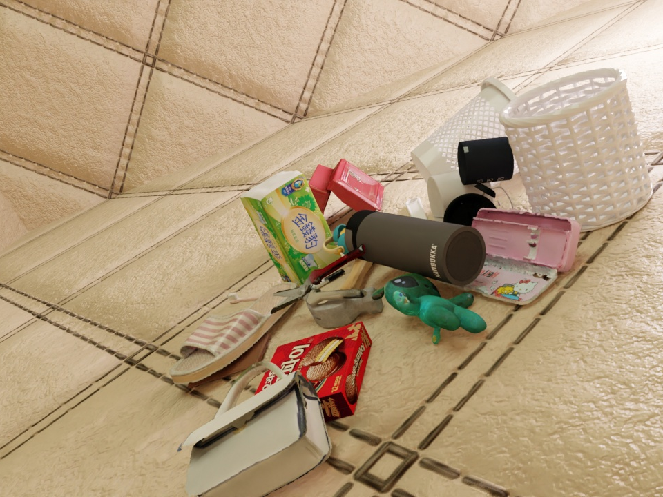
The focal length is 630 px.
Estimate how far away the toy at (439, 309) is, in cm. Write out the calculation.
Endpoints: (408, 273), (475, 333)
Actual size ≈ 12.1 cm
Apparent size = √((475 − 408)² + (333 − 273)²) = 90 px
Depth = focal length × actual size / apparent size = 630 × 12.1 / 90 = 84.7 cm
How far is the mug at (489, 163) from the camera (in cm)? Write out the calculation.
Endpoints: (457, 164), (513, 156)
Actual size ≈ 9.3 cm
Apparent size = √((513 − 457)² + (164 − 156)²) = 57 px
Depth = focal length × actual size / apparent size = 630 × 9.3 / 57 = 102.8 cm
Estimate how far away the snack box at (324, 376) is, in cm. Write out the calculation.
Endpoints: (259, 382), (363, 381)
Actual size ≈ 13.5 cm
Apparent size = √((363 − 259)² + (382 − 381)²) = 104 px
Depth = focal length × actual size / apparent size = 630 × 13.5 / 104 = 81.8 cm
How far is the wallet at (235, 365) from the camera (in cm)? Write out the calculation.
Endpoints: (191, 387), (272, 334)
Actual size ≈ 15.2 cm
Apparent size = √((272 − 191)² + (387 − 334)²) = 97 px
Depth = focal length × actual size / apparent size = 630 × 15.2 / 97 = 98.7 cm
